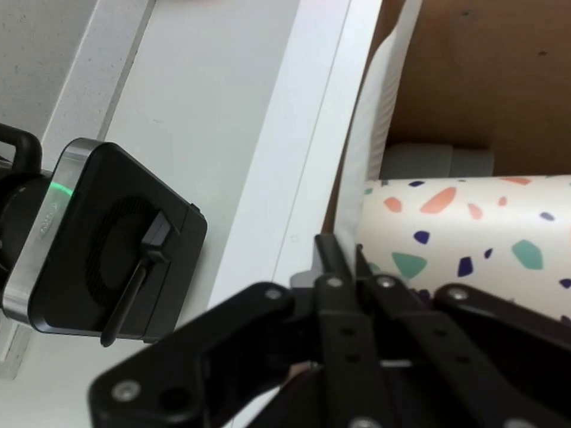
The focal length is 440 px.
Depth-wise, of point (523, 186) and point (335, 343), the nearer is point (335, 343).
Depth-wise, of the cup near (493, 249) and point (93, 395), the nearer is point (93, 395).
Depth-wise, of point (421, 35) and point (517, 119), the nearer is point (421, 35).
Depth-wise, of point (136, 186) and point (128, 362), the nearer is point (128, 362).
